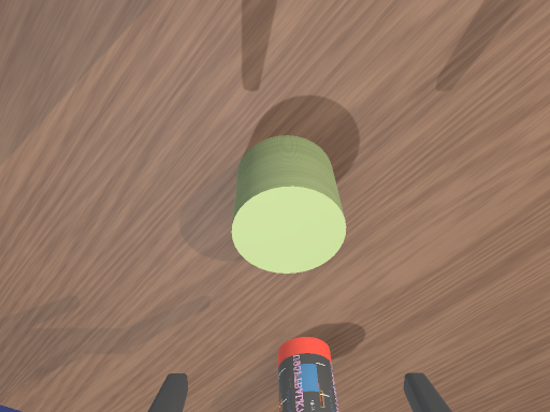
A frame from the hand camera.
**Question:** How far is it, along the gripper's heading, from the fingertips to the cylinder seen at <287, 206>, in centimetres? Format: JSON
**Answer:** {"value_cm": 6}

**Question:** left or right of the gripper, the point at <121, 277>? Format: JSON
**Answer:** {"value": "left"}

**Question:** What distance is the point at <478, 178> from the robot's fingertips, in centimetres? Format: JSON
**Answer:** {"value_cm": 17}

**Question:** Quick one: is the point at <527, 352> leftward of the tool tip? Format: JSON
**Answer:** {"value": false}

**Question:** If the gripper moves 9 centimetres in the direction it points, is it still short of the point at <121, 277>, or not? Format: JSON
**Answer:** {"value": true}

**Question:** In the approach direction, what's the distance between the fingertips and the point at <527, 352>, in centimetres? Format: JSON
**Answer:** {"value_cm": 18}

